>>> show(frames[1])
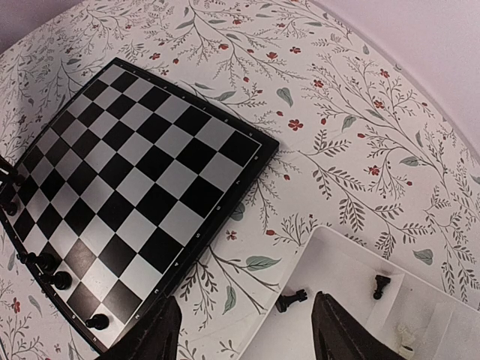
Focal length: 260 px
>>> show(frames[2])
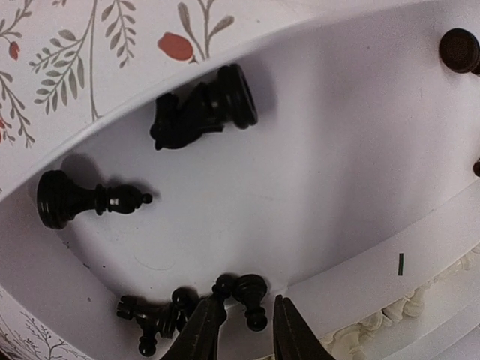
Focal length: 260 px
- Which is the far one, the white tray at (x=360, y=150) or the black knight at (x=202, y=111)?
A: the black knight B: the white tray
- B: the white tray
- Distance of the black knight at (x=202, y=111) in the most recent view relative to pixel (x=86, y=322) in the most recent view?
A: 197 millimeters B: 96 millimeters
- B: 96 millimeters
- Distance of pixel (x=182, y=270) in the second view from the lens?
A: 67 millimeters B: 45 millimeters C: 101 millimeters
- C: 101 millimeters
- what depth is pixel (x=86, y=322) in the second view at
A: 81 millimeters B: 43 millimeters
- A: 81 millimeters
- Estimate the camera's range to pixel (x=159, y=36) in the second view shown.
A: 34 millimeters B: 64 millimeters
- B: 64 millimeters
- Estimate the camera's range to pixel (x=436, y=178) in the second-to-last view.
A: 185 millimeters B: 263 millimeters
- B: 263 millimeters
